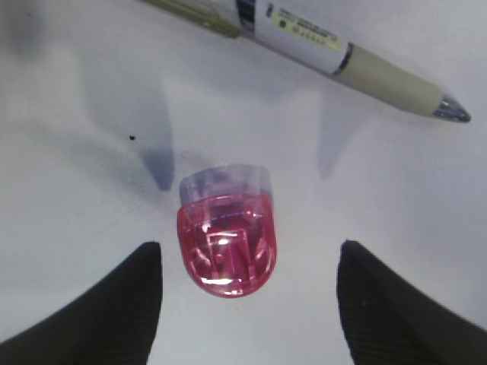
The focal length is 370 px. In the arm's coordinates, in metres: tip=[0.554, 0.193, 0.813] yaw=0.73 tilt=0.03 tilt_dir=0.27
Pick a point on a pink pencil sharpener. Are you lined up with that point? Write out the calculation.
Pink pencil sharpener: at (225, 220)
Spot straight below the gripper: (249, 233)
Gap right in the picture ≈ -0.009 m
Gap up in the picture ≈ 0.005 m
Picture right, in the arm's axes = (cos(yaw), sin(yaw)) = (cos(0.73), sin(0.73)) = (0.745, 0.667)
Picture up, in the arm's axes = (-sin(yaw), cos(yaw)) = (-0.667, 0.745)
Move = gap right * picture right + gap up * picture up = -0.009 * (0.745, 0.667) + 0.005 * (-0.667, 0.745) = (-0.010, -0.002) m
Target = tip + move = (0.554, 0.193) + (-0.010, -0.002) = (0.544, 0.191) m
Length of the move = sqrt((-0.010)^2 + (-0.002)^2) = 0.010 m
Lined up (within 0.02 m)? 0.010 < 0.02, so yes
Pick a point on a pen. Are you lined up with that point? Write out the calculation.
Pen: at (268, 23)
Spot straight below the gripper: (249, 233)
Gap right in the picture ≈ 0.005 m
Gap up in the picture ≈ 0.073 m
Picture right, in the arm's axes = (cos(yaw), sin(yaw)) = (cos(0.73), sin(0.73)) = (0.745, 0.667)
Picture up, in the arm's axes = (-sin(yaw), cos(yaw)) = (-0.667, 0.745)
Move = gap right * picture right + gap up * picture up = 0.005 * (0.745, 0.667) + 0.073 * (-0.667, 0.745) = (-0.045, 0.058) m
Target = tip + move = (0.554, 0.193) + (-0.045, 0.058) = (0.509, 0.251) m
Length of the move = sqrt((-0.045)^2 + 0.058^2) = 0.073 m
Lined up (within 0.02 m)? 0.073 >= 0.02, so no
